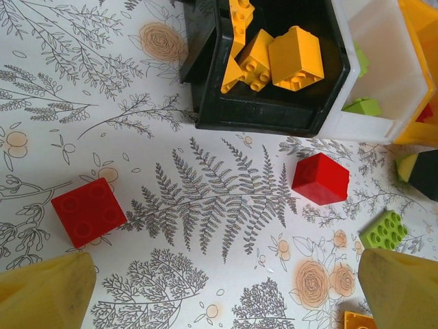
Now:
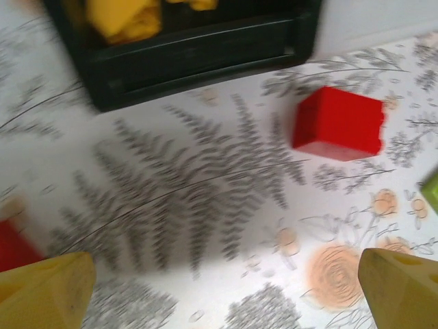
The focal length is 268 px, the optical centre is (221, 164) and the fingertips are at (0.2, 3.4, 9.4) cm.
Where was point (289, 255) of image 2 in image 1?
[283, 260]
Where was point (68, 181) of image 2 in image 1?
[151, 168]
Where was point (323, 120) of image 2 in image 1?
[318, 171]
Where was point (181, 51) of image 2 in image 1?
[256, 108]
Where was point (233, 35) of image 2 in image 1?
[283, 109]
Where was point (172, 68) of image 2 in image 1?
[247, 115]
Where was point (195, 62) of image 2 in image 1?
[259, 116]
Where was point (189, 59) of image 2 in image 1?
[258, 115]
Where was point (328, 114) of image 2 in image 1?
[321, 169]
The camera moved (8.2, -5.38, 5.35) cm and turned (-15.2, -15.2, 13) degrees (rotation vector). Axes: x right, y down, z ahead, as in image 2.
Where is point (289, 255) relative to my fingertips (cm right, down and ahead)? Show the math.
Same point in image 1: (283, 260)
Lens distortion: small
Without the rotation = (283, 260) rotated by (15.2, 15.2, -13) degrees = (373, 166)
Shift in y = 166 − 255 = -89 px
Pixels from centre = 166 − 164 = 2 px
Depth = (focal length × move down − pixels from centre × move ahead) / shift = (268 × (-5.38) − 2 × 5.35) / (-89) = (-1441.84 − 10.7) / (-89) = -1452.54 / (-89) = 16.3 cm
Right of the camera = (x − centre x) × depth / focal length = (289 − 221) × 16.3 / 268 = 4.1 cm
Down from the camera = (y − centre y) × depth / focal length = (255 − 164) × 16.3 / 268 = 5.5 cm
Offset = (right, down, depth) − fingertips = (4.1, 5.5, 16.3) − (0.2, 3.4, 9.4) = (3.9, 2.1, 6.9) cm
Would the fingertips close on that exact spot? no
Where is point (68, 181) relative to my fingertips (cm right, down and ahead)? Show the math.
Same point in image 1: (151, 168)
Lens distortion: small
Without the rotation = (151, 168) rotated by (15.2, 15.2, -13) degrees = (217, 104)
Shift in x = 217 − 68 = 149 px
Pixels from centre = 217 − 221 = -4 px
Depth = (focal length × move right − pixels from centre × move ahead) / shift = (268 × 8.2 − (-4) × 5.35) / 149 = (2197.6 − (-21.4)) / 149 = 2219 / 149 = 14.9 cm
Right of the camera = (x − centre x) × depth / focal length = (68 − 221) × 14.9 / 268 = -8.5 cm
Down from the camera = (y − centre y) × depth / focal length = (181 − 164) × 14.9 / 268 = 0.9 cm
Offset = (right, down, depth) − fingertips = (-8.5, 0.9, 14.9) − (0.2, 3.4, 9.4) = (-8.7, -2.5, 5.5) cm
Would the fingertips close on that exact spot? no
